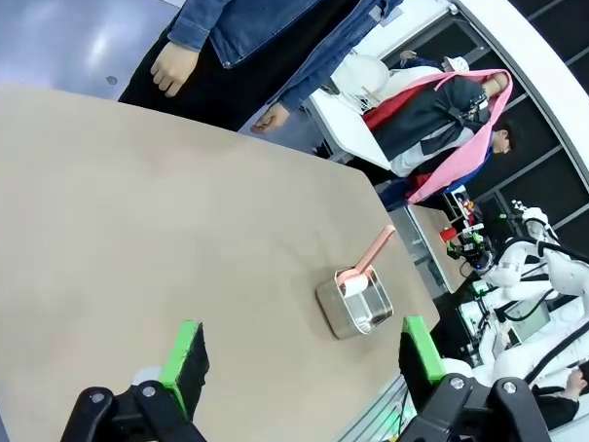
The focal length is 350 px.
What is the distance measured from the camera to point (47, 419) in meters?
0.218

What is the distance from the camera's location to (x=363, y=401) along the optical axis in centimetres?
56.2

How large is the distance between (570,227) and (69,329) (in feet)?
16.271

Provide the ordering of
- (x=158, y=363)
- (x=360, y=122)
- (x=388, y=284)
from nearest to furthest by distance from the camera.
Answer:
(x=158, y=363) → (x=388, y=284) → (x=360, y=122)

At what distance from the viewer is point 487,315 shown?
2.037m

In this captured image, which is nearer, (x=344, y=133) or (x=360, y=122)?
(x=344, y=133)

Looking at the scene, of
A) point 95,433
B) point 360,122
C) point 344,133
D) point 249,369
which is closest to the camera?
point 95,433

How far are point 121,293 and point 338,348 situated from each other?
0.389 metres

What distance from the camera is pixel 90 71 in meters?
1.519

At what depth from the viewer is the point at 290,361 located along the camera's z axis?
0.490 metres

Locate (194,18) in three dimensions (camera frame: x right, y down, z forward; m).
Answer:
(-0.179, -0.361, 0.544)

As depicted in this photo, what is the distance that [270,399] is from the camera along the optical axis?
0.423m

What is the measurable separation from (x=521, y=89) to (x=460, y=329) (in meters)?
3.611

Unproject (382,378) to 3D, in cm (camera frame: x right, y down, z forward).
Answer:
(17.5, 31.4, 64.5)

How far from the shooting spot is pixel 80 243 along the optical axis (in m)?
0.338

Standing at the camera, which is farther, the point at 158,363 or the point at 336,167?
the point at 336,167

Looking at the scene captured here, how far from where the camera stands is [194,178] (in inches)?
21.36

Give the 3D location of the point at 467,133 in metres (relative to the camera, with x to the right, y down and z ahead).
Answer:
(0.988, -0.503, 1.816)

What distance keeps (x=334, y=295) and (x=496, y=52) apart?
14.747 feet

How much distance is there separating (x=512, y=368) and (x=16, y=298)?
3.326 ft

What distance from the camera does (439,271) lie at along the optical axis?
1918 millimetres

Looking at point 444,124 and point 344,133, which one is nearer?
point 344,133

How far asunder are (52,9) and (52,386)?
7.249 feet
